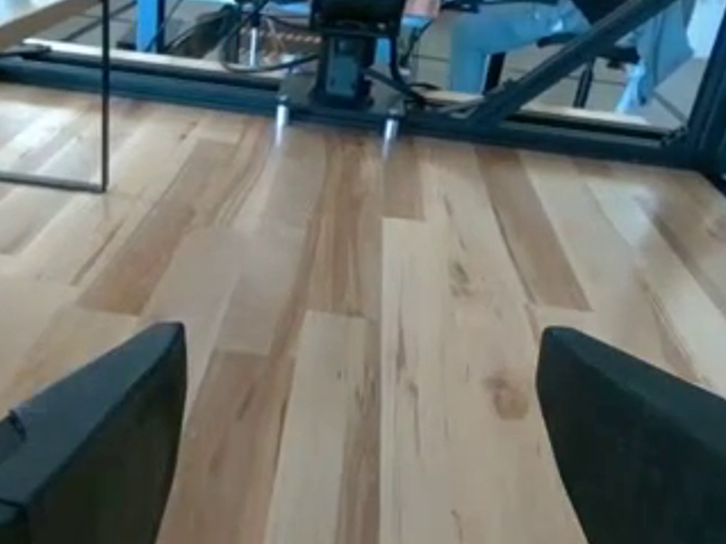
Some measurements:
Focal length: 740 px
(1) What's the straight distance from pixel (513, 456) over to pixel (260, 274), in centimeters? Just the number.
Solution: 19
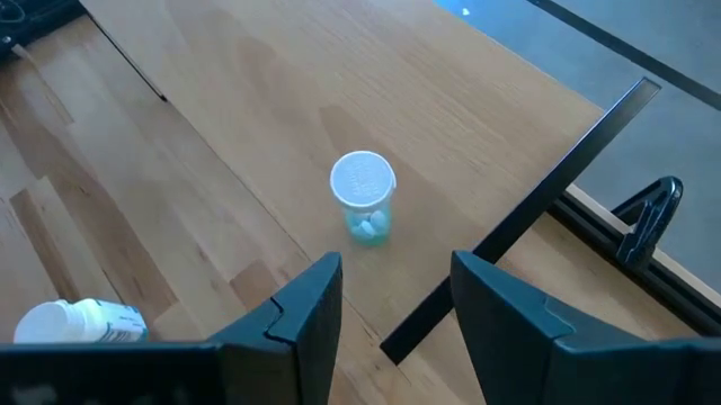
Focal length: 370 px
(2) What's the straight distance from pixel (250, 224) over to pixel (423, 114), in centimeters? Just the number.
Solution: 22
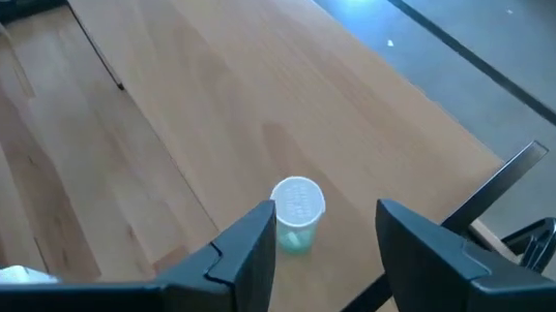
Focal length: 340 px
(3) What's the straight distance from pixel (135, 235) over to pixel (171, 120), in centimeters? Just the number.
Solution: 17
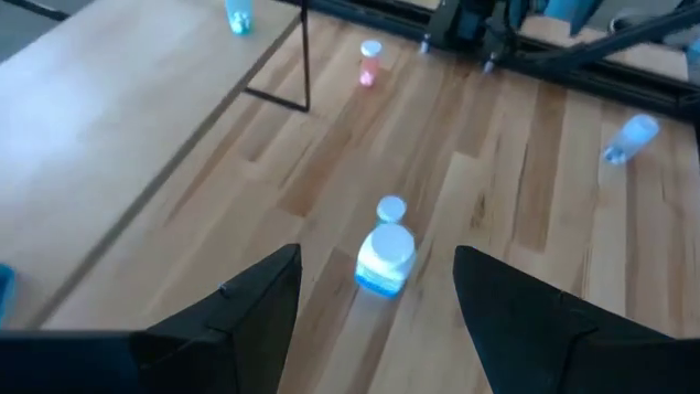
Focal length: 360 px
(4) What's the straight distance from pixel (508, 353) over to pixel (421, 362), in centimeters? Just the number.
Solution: 29
